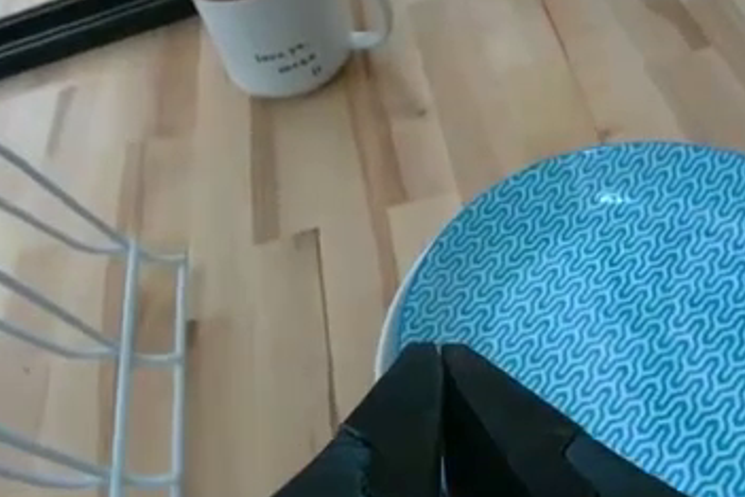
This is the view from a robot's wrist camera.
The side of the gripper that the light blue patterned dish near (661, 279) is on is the right.
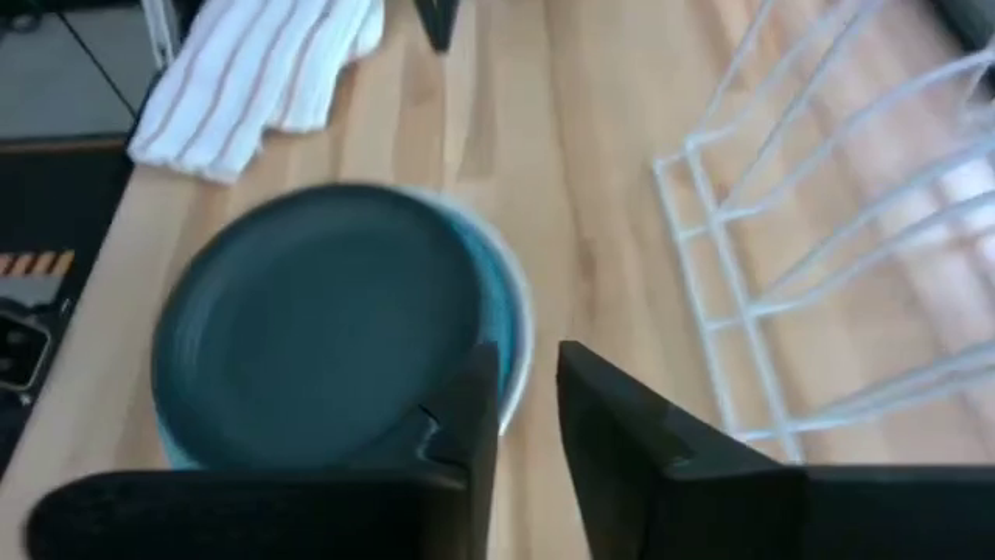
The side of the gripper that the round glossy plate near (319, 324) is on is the left.
